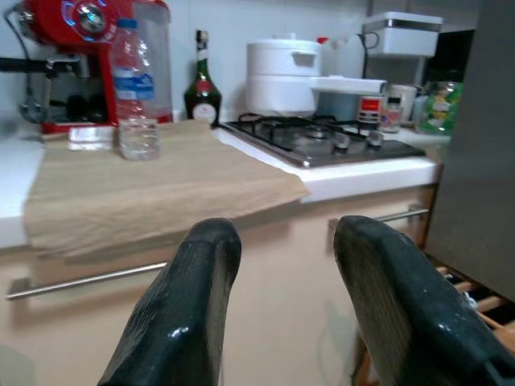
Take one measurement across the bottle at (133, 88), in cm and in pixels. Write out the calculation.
True size ≈ 6.2 cm
Edge pixels: (115, 91), (152, 87)
Size in the image = sqrt((152 - 115)^2 + (91 - 87)^2) = 37 px
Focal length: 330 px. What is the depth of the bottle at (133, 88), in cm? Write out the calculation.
Depth = focal length * true size / size in the image = 330 * 6.2 / 37 = 55.3 cm
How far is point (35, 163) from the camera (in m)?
0.525
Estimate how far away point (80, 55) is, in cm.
66.3
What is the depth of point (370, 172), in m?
0.563
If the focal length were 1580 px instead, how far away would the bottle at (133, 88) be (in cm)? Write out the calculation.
Depth = focal length * true size / size in the image = 1580 * 6.2 / 37 = 264.8 cm
